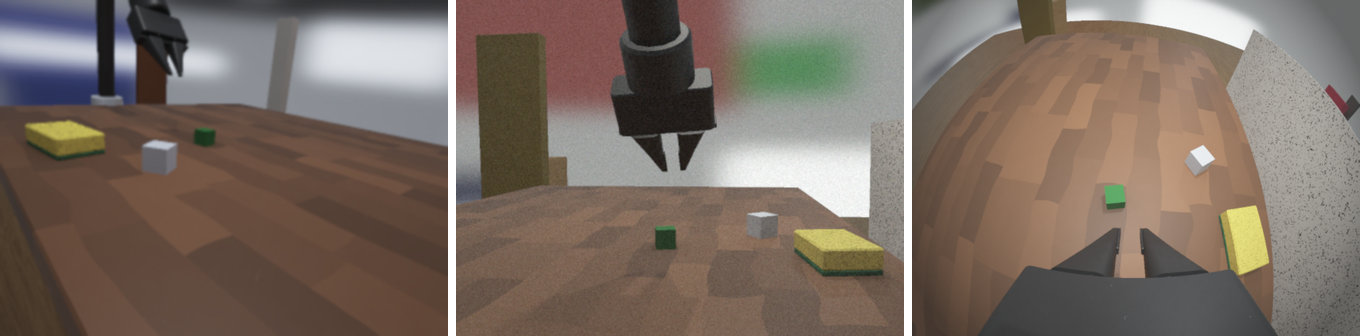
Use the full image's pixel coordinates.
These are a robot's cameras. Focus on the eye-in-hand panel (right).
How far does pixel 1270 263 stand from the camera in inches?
8.90

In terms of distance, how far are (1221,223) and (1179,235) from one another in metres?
0.075

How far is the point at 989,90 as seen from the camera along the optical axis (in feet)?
1.291

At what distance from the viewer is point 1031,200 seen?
0.822 ft

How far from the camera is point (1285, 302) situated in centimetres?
28.4

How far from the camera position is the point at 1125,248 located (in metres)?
0.233

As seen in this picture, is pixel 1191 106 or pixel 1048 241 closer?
pixel 1048 241

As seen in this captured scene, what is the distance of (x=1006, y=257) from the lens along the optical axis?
19.7 cm

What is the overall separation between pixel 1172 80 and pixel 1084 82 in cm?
24.6

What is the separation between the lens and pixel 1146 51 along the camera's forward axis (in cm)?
56.4

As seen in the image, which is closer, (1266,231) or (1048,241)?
(1048,241)

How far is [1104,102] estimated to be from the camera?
15.06 inches

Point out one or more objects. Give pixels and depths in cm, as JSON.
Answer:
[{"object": "sponge", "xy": [1243, 240], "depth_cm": 22.1}, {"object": "cube", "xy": [1115, 197], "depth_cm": 24.3}]

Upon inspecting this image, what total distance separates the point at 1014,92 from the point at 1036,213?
370 mm

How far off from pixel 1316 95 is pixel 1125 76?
0.566 meters

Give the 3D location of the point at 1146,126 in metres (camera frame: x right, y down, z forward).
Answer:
(0.021, -0.084, 0.355)

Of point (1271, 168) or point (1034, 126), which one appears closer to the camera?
point (1034, 126)

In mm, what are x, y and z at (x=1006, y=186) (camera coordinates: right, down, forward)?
(-225, 32, 255)
